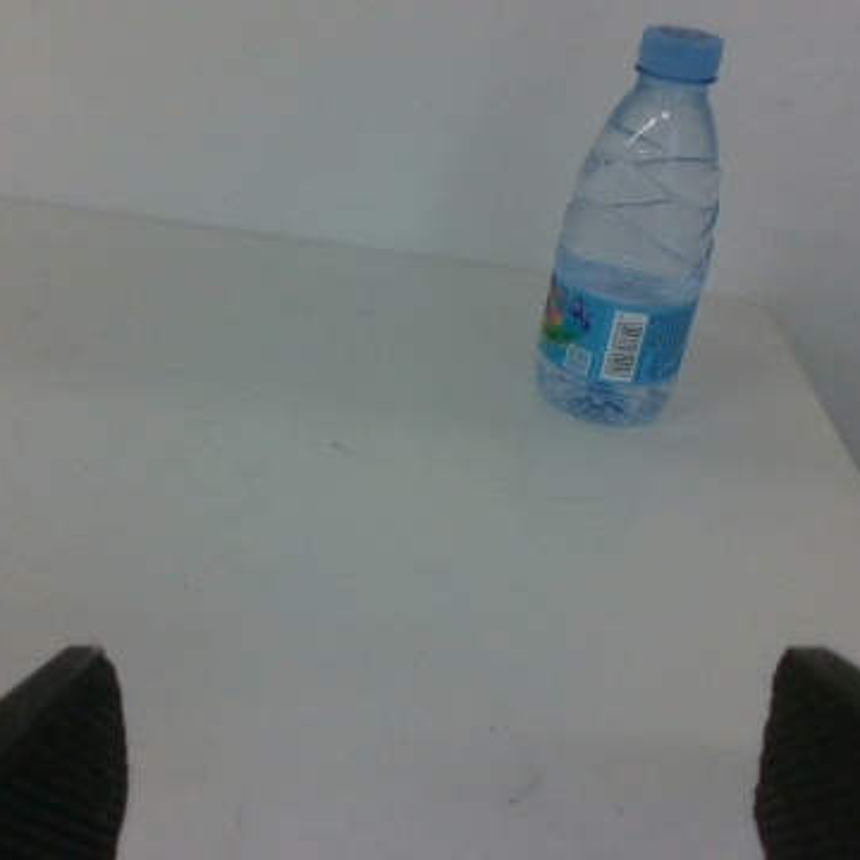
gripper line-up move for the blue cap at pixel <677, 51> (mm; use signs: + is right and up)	102, 62
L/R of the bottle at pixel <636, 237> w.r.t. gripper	right
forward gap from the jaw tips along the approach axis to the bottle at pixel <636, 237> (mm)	346
